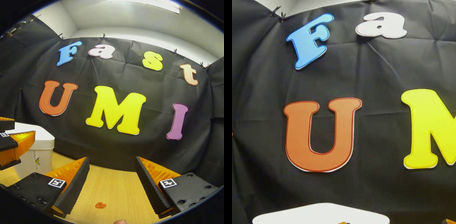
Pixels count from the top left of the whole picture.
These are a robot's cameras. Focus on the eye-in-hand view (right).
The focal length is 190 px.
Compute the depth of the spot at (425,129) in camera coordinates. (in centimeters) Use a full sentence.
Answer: The z-distance from the camera to the spot at (425,129) is 55.0 cm.
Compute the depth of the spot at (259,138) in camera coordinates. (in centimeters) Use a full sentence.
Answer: The z-distance from the camera to the spot at (259,138) is 69.5 cm.
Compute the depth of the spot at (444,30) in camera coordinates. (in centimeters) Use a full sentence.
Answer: The z-distance from the camera to the spot at (444,30) is 67.7 cm.
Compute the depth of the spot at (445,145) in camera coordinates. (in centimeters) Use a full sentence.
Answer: The z-distance from the camera to the spot at (445,145) is 51.5 cm.
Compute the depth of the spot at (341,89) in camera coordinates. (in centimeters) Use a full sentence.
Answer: The z-distance from the camera to the spot at (341,89) is 69.1 cm.
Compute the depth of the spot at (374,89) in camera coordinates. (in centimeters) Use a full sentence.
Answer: The z-distance from the camera to the spot at (374,89) is 65.3 cm.
